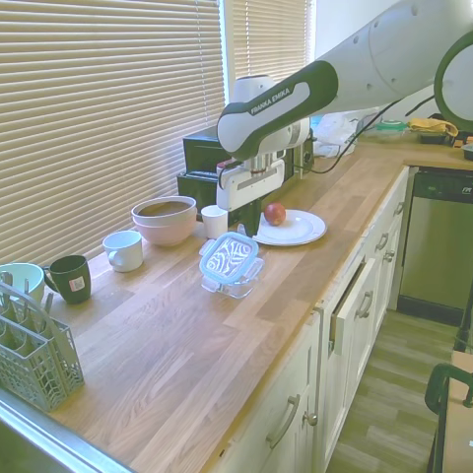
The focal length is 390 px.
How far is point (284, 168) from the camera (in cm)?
89.4
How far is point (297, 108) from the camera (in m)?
0.552
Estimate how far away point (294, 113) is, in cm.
55.8
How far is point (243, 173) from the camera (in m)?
0.801
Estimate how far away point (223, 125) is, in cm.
66.0
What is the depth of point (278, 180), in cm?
90.2
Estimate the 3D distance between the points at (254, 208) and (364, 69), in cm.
42.9
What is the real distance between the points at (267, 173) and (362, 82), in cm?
38.0
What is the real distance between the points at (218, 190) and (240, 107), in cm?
20.6
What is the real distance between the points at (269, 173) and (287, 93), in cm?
32.4
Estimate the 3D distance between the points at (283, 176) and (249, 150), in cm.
27.4
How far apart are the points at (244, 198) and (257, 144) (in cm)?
19.9
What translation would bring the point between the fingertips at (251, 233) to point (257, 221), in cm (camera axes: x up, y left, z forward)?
2.7, -1.3, -1.8
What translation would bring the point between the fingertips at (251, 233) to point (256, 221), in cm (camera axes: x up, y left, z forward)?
2.7, -1.0, -2.1
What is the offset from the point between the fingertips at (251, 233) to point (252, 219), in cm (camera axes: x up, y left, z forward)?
3.1, -0.1, -3.5
